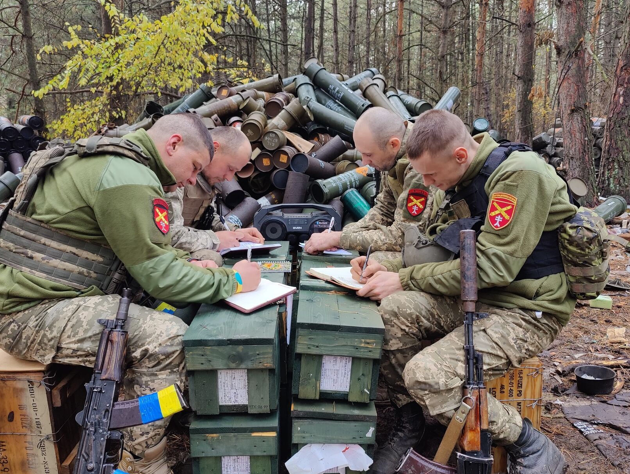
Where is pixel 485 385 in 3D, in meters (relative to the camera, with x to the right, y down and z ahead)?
(0.91, 0.79, 2.58)

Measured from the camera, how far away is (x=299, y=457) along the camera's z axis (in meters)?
2.51

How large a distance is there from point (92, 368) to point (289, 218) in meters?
2.45

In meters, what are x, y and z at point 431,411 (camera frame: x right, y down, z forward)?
(0.58, 0.86, 2.39)

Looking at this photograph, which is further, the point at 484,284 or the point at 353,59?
the point at 353,59

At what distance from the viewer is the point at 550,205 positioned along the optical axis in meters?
2.47

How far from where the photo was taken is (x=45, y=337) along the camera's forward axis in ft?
8.04

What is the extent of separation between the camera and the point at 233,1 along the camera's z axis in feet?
33.3

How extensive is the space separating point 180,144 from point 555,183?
6.80ft

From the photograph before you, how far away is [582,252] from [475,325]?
0.66 metres

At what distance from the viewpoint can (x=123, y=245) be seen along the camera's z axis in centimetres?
245

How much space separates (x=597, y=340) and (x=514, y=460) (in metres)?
2.33

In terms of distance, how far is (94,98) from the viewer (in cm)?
1128

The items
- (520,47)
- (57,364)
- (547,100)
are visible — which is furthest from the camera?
(547,100)

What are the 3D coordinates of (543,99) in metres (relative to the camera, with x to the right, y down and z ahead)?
(11.84, -7.14, 24.97)

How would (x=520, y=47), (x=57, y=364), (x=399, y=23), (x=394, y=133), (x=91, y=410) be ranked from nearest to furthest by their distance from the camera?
(x=91, y=410), (x=57, y=364), (x=394, y=133), (x=520, y=47), (x=399, y=23)

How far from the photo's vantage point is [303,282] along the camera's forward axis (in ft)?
10.7

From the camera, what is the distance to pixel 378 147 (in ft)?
12.5

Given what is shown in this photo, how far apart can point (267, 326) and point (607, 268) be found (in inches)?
71.5

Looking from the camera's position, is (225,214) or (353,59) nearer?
(225,214)

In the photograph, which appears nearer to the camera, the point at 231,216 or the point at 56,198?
the point at 56,198

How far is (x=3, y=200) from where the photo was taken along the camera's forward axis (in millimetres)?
8137

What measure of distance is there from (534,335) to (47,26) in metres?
15.7
